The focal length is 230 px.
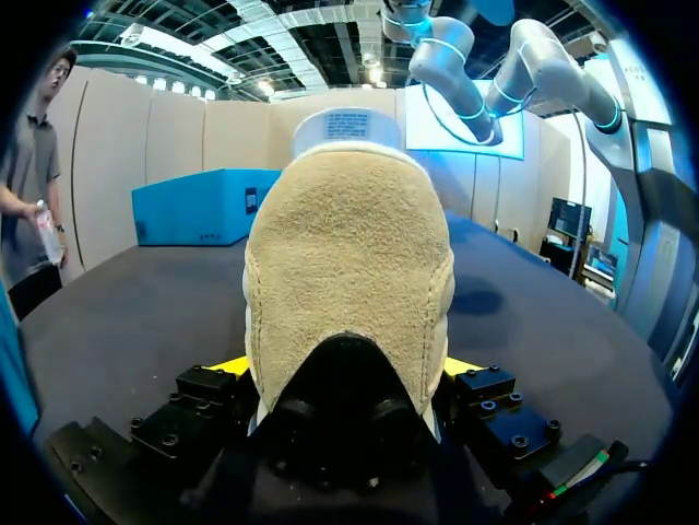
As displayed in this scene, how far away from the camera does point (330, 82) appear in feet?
12.583

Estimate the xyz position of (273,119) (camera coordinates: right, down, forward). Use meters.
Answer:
(-0.877, -1.765, 2.244)

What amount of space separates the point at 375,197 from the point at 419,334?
4.5cm

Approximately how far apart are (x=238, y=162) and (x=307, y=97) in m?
1.070

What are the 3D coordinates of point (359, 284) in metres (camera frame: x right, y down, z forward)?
(0.004, 0.005, 0.068)

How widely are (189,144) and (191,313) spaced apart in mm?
2482

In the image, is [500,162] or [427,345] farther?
[500,162]

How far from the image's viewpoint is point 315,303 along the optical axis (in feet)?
0.222

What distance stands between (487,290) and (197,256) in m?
0.439

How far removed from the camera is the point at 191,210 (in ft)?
1.167

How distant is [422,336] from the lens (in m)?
0.069

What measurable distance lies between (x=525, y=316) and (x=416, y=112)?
81.74 inches

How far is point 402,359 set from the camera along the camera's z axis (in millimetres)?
67

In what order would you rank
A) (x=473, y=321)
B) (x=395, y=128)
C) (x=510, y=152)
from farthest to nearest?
1. (x=510, y=152)
2. (x=473, y=321)
3. (x=395, y=128)

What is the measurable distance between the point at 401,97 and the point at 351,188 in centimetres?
247.5

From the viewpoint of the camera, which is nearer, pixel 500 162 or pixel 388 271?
pixel 388 271

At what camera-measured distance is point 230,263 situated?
30.7 centimetres

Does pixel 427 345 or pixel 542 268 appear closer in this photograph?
pixel 427 345

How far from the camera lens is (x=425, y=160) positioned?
1949 millimetres

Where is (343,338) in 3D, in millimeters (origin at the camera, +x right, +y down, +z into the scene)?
(-1, 20, 63)

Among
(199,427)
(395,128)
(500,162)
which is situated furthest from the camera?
(500,162)

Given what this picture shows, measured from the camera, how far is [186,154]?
171.8cm

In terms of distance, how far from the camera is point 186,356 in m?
0.133
